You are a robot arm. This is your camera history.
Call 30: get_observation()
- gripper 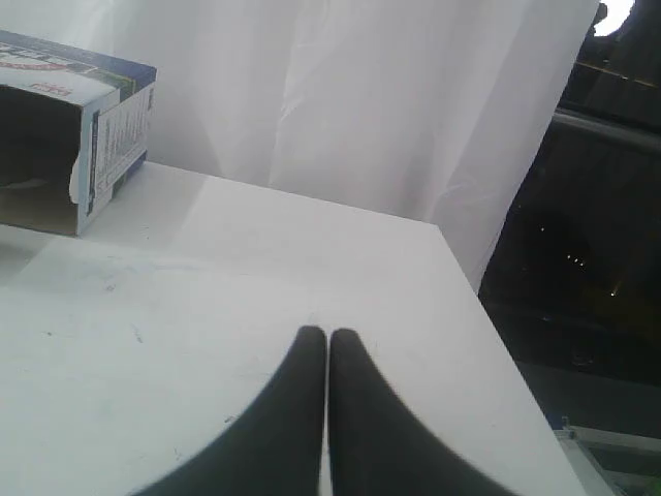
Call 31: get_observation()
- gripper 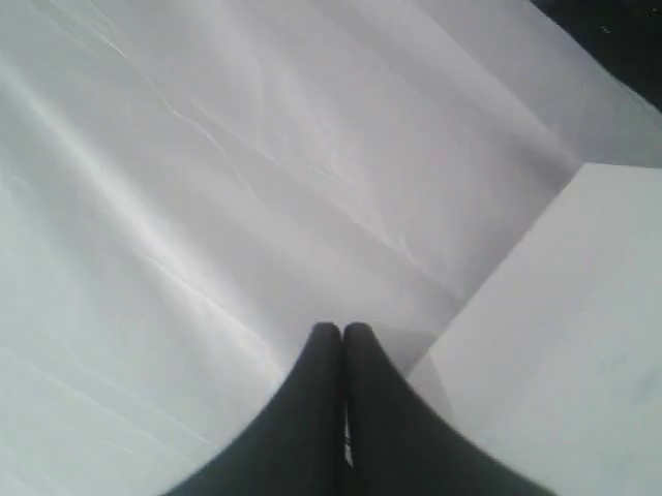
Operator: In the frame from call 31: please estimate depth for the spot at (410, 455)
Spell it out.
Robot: Seven centimetres.
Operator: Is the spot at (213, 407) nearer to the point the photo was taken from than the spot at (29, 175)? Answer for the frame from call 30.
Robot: Yes.
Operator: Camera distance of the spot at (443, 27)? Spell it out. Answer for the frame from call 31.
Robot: Seventy-six centimetres.
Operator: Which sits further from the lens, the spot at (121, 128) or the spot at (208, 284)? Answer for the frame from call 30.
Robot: The spot at (121, 128).
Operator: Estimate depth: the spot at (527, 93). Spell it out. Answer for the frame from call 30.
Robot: Seventy-eight centimetres.
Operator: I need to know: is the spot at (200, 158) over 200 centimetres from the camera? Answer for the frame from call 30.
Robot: No.
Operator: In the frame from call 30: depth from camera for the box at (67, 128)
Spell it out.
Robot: Forty-six centimetres.
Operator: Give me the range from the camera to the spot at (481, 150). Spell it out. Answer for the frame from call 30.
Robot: Eighty-one centimetres.
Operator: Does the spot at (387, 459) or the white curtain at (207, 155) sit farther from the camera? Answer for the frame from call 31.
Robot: The white curtain at (207, 155).
